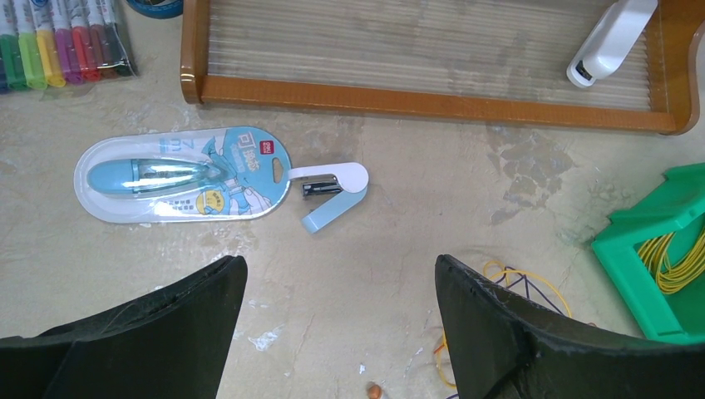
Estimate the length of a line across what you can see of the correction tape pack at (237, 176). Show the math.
Real size ≈ 23.3 cm
Edge pixels: (76, 169), (366, 183)
Size in pixels = √((366 − 76)² + (183 − 169)²) = 290 px
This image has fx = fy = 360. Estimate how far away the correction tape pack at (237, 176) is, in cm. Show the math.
Distance = focal length × real size / size in pixels = 360 × 23.3 / 290 = 28.9 cm
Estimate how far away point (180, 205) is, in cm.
29.3
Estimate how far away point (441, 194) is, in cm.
34.1
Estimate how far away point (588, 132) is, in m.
0.379
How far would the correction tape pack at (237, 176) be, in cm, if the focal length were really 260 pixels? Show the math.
Distance = focal length × real size / size in pixels = 260 × 23.3 / 290 = 20.9 cm
